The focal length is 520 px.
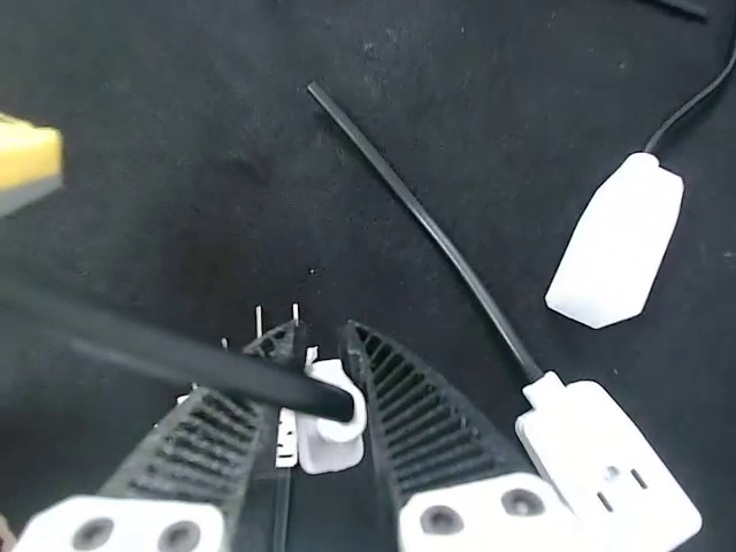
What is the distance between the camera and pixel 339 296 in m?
0.184

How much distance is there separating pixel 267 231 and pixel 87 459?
0.325 feet

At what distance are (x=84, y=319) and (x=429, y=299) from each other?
0.407ft

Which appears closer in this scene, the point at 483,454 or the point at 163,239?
the point at 483,454

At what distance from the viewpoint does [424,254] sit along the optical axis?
18.5cm

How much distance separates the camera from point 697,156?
18.5 centimetres

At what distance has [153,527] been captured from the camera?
0.234 ft

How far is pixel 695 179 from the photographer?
183mm

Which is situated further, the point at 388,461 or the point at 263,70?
the point at 263,70

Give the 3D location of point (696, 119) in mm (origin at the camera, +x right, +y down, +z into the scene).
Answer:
(120, -54, 188)

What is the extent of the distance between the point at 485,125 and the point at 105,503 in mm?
168

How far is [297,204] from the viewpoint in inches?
7.60

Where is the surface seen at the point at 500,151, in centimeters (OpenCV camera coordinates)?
(5.1, -4.3, 19.1)

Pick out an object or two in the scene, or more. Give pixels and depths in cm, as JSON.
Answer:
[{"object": "two-prong plug", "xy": [326, 435], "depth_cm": 11.6}, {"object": "outlet socket", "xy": [610, 483], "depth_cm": 14.7}]

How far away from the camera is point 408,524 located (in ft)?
0.243

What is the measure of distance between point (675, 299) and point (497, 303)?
0.058 meters

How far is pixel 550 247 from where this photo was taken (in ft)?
0.597

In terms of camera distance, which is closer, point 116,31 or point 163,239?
point 163,239
